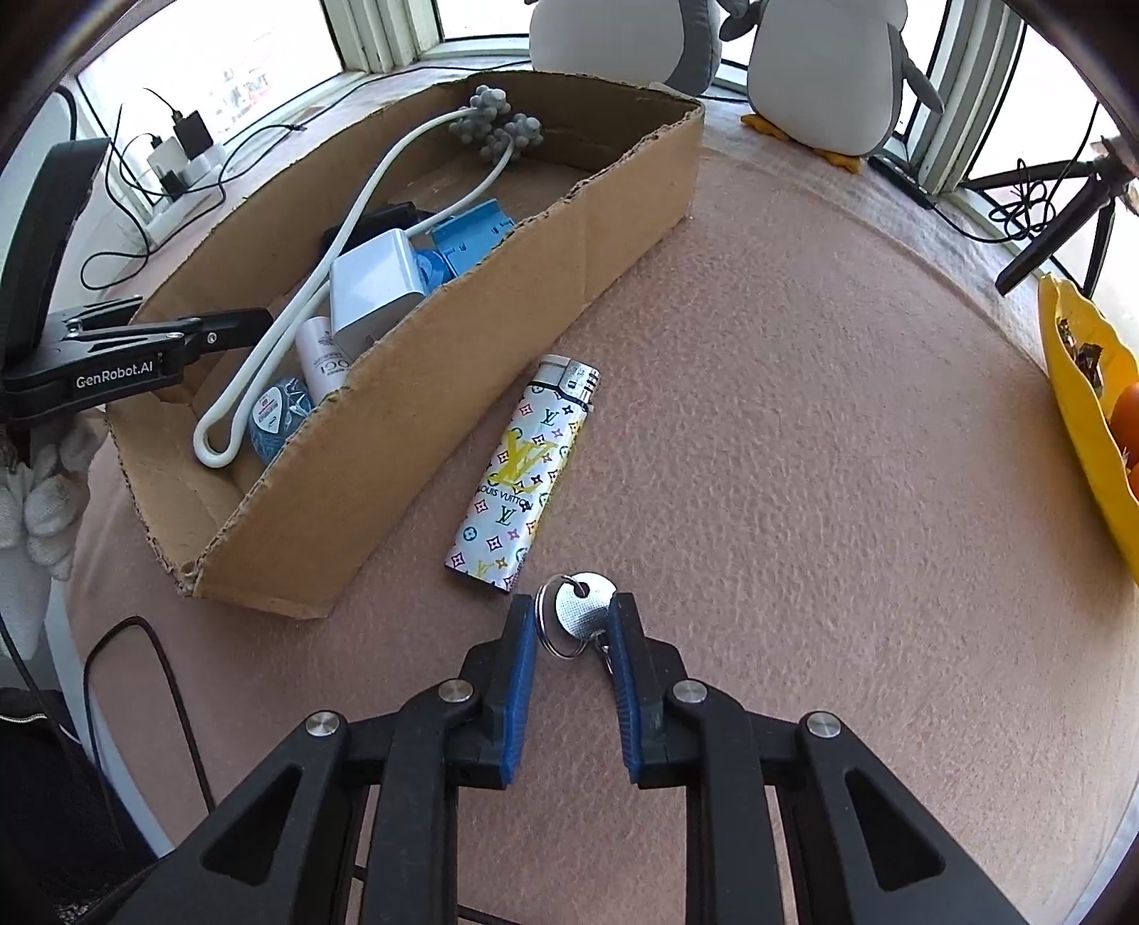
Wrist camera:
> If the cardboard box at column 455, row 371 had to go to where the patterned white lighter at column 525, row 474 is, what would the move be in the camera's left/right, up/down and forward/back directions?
0.017 meters to the right, 0.028 meters down, 0.019 meters forward.
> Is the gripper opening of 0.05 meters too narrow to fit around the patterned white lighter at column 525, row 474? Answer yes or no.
No.
